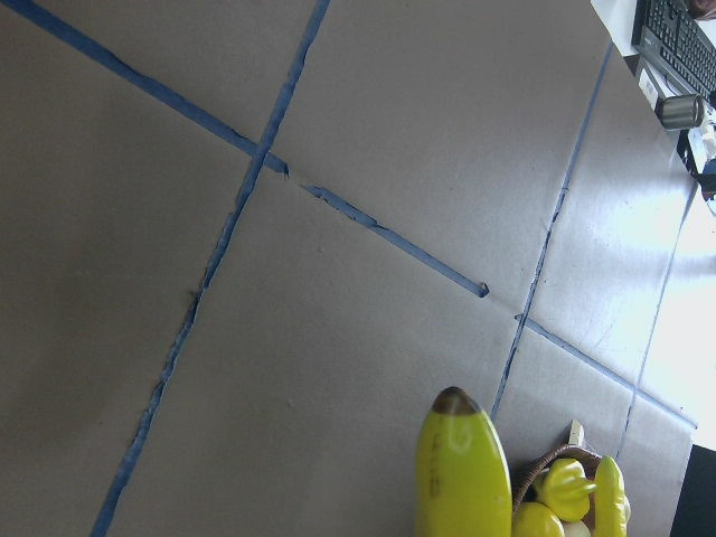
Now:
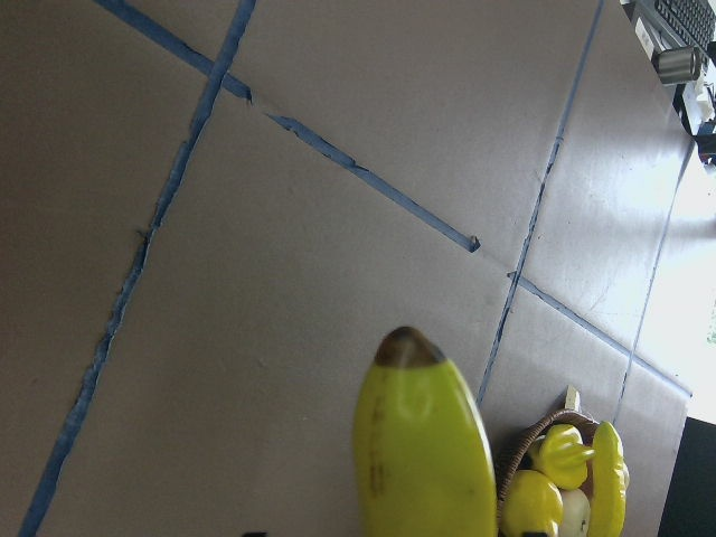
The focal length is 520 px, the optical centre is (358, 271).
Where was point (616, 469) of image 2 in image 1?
[618, 503]
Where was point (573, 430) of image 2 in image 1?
[576, 464]
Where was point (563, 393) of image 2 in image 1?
[567, 427]
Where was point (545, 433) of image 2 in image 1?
[549, 466]
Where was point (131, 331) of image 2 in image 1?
[181, 379]
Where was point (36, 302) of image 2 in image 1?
[105, 356]
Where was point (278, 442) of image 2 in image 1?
[302, 475]
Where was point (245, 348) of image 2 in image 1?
[276, 391]
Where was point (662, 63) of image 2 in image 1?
[666, 109]
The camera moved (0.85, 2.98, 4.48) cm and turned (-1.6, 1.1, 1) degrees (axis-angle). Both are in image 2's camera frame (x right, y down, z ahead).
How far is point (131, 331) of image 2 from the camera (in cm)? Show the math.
In image 1: (181, 379)
Lens distortion: small
Without the rotation = (181, 379) rotated by (1.6, -1.1, -1) degrees = (173, 368)
Parallax in x = 173 - 131 = 42 px
Pixels from centre = 173 - 358 = -185 px
Depth = (focal length * move right - pixels from centre * move ahead) / parallax = (520 * 0.85 - (-185) * 4.48) / 42 = (442 - (-828.8)) / 42 = 1270.8 / 42 = 30.3 cm
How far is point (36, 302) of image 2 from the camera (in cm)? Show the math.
In image 1: (105, 356)
Lens distortion: small
Without the rotation = (105, 356) rotated by (1.6, -1.1, -1) degrees = (95, 346)
Parallax in x = 95 - 36 = 59 px
Pixels from centre = 95 - 358 = -263 px
Depth = (focal length * move right - pixels from centre * move ahead) / parallax = (520 * 0.85 - (-263) * 4.48) / 59 = (442 - (-1178.24)) / 59 = 1620.24 / 59 = 27.5 cm
